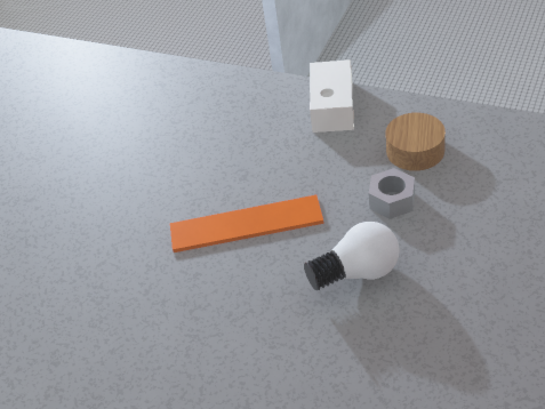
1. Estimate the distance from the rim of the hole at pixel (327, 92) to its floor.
0.5 cm.
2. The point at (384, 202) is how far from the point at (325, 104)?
13.5 cm.
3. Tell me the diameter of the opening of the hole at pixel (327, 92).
1.4 cm.
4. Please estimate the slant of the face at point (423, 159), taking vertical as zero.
0°.
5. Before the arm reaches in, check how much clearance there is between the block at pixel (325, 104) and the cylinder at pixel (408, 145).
4.0 cm.
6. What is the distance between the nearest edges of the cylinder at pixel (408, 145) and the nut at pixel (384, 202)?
2.1 cm.
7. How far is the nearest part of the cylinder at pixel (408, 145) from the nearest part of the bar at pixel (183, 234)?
8.1 cm.
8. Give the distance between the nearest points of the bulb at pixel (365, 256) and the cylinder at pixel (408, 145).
9.9 cm.
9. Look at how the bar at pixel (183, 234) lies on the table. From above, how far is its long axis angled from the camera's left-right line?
9°.
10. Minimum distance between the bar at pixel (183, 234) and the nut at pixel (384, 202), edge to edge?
4.3 cm.
